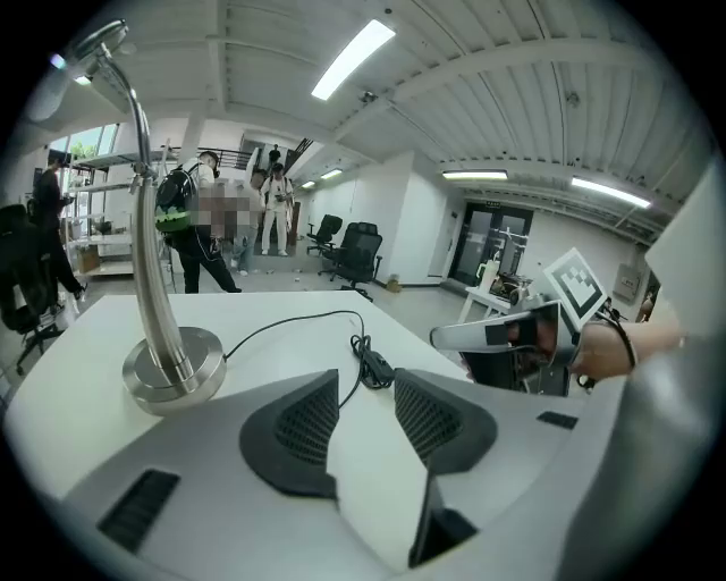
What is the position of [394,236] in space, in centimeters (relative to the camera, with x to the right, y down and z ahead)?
(58.7, -98.7, 318.8)

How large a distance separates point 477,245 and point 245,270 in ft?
17.720

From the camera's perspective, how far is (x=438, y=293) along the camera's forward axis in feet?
12.938

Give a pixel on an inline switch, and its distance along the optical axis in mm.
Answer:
(374, 367), 234 mm

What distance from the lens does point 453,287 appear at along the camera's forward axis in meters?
4.402

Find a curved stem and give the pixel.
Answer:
[142,204]

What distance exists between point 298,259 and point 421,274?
2.922m

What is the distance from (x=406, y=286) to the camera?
12.603 ft

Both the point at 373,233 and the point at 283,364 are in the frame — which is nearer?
the point at 283,364

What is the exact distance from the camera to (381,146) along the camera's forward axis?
287.3cm

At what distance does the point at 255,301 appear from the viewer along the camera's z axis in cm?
40.1

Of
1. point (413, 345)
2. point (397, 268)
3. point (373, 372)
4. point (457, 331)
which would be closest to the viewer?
point (457, 331)

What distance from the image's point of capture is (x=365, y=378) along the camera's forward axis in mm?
245

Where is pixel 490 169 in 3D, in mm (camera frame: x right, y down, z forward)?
(1972, -1841, 1984)

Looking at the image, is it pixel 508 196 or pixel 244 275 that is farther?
pixel 508 196

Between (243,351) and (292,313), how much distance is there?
0.158 m

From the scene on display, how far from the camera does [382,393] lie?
0.231m

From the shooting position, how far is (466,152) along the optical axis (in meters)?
2.296

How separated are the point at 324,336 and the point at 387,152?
406.2 cm
